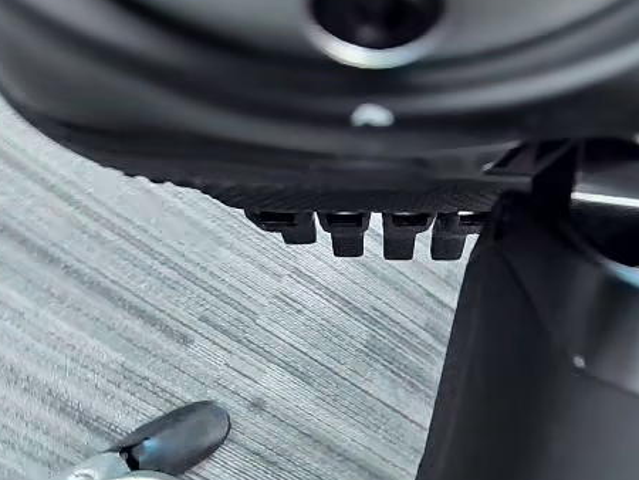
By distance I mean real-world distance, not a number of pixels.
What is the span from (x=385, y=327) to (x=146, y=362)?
32.6 cm

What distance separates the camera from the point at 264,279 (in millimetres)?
620

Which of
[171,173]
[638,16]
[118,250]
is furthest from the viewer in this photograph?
[118,250]

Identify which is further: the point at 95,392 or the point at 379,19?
the point at 95,392

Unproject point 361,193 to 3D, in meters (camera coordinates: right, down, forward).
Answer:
(0.008, -0.008, 0.079)

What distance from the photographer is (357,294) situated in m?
0.650

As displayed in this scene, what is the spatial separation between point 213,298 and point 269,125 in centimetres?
56.7

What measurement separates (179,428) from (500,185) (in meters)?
0.529

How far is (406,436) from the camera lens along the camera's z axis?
2.003 ft

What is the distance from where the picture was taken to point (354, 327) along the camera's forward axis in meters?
0.635

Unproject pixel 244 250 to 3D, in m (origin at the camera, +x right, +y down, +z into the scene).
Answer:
(-0.103, 0.017, 0.625)

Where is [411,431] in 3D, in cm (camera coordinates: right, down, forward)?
(13.7, 28.9, 61.4)

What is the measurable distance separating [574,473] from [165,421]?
544mm

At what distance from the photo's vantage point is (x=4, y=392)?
52.7cm

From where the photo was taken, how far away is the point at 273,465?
0.558 meters

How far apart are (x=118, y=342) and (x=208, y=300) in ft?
0.367

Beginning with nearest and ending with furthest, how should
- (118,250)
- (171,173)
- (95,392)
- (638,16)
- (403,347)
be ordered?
(638,16)
(171,173)
(95,392)
(118,250)
(403,347)

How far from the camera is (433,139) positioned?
0.050 metres

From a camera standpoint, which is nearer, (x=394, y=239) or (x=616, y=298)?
(x=616, y=298)

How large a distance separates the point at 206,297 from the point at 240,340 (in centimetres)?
7.3

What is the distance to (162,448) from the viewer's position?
487mm

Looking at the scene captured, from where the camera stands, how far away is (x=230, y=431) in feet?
1.825

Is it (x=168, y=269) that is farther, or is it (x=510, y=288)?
(x=168, y=269)
